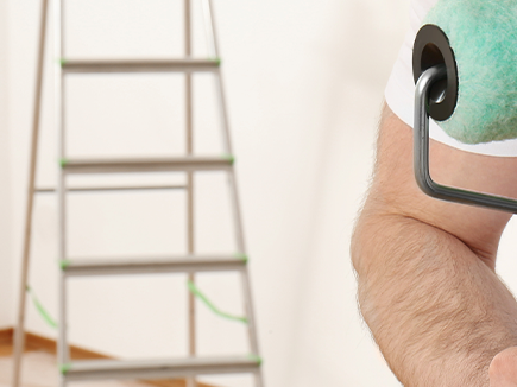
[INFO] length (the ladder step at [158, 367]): 0.4m.
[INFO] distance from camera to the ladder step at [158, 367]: 3.2m.
